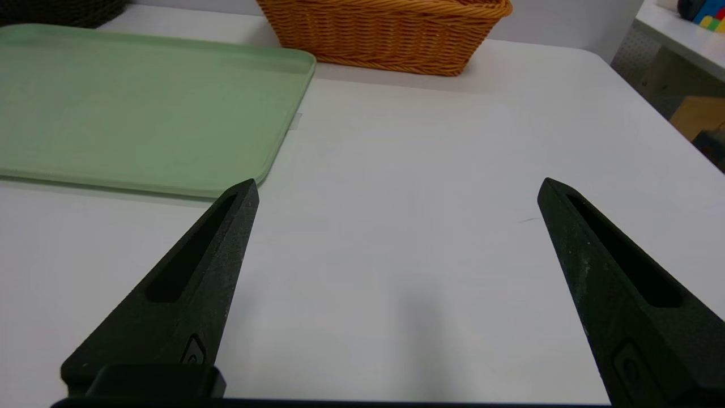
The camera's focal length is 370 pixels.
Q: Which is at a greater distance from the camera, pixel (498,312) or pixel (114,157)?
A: pixel (114,157)
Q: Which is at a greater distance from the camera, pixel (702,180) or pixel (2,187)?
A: pixel (702,180)
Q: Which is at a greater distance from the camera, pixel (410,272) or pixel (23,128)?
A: pixel (23,128)
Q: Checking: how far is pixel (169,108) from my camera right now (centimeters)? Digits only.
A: 35
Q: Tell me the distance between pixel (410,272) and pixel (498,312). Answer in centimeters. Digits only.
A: 6
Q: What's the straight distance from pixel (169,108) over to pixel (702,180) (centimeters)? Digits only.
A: 49
